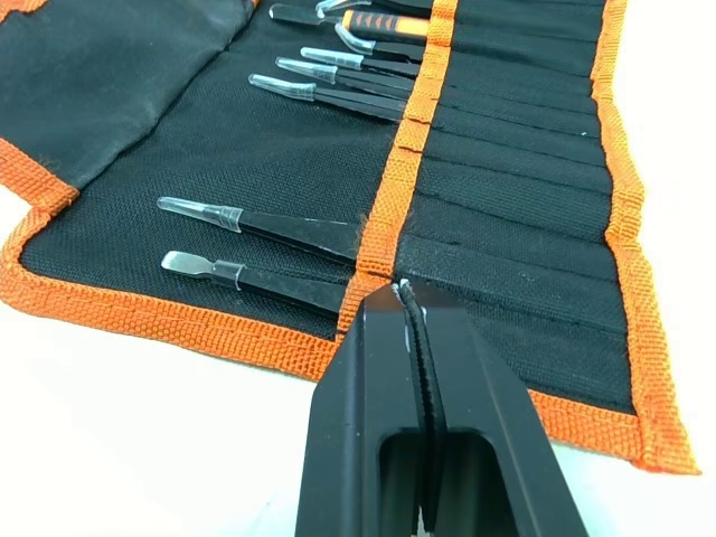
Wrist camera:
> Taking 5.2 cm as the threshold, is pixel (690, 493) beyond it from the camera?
Yes
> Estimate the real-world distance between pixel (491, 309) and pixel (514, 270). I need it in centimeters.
1.3 cm
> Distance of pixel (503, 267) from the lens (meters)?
0.109 m
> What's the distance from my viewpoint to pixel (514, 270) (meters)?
0.109 m
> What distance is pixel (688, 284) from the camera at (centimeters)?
10.6 cm
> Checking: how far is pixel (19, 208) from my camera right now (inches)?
4.5 in
